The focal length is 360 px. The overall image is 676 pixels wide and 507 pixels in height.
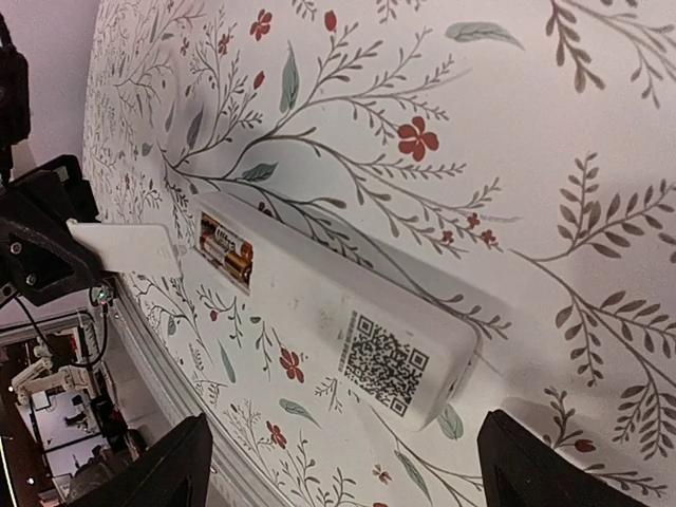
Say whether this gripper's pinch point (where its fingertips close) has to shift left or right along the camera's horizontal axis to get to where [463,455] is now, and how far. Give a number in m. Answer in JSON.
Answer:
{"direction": "right", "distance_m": 0.044}

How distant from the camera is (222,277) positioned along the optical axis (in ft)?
0.538

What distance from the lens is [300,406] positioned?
6.91 inches

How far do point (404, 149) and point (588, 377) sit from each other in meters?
0.090

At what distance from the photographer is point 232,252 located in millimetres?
153

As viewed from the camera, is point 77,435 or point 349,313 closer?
point 349,313

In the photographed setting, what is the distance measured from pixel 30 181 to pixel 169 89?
123 mm

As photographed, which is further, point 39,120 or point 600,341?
point 39,120

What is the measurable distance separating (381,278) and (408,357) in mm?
32

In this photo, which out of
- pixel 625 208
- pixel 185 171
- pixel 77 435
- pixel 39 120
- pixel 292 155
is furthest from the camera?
pixel 77 435

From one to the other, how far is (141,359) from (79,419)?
12.479ft

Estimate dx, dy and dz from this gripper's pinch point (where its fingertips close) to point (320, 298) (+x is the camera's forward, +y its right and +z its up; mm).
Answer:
(25, -8, 37)

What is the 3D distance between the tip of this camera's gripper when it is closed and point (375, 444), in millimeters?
61

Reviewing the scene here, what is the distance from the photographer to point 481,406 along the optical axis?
0.350 ft

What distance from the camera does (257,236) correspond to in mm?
139

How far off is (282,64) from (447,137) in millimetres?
86

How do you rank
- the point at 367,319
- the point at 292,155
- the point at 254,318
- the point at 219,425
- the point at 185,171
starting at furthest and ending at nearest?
the point at 219,425 > the point at 185,171 > the point at 254,318 > the point at 292,155 > the point at 367,319

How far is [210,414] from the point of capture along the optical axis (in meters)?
0.268

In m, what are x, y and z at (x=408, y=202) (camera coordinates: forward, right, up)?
(0.114, 0.022, 0.016)

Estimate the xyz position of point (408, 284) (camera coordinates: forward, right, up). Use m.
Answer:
(0.119, 0.023, -0.011)

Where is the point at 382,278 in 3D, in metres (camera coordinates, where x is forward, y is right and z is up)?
(0.122, 0.015, -0.009)

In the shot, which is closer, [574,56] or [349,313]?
[574,56]

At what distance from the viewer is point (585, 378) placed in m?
0.082

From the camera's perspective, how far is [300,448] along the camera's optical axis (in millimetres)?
184

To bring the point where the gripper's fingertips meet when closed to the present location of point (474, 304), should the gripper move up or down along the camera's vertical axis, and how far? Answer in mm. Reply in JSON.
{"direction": "up", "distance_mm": 37}

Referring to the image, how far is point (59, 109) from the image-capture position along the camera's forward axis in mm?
496

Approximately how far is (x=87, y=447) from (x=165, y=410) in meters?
3.628
